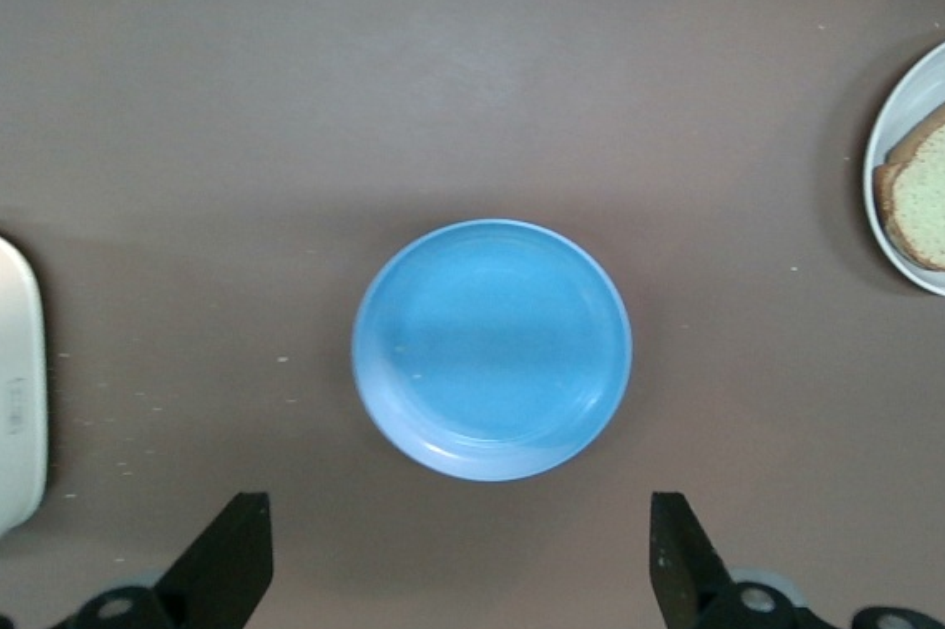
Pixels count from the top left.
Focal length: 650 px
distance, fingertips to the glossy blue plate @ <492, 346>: 31.4 centimeters
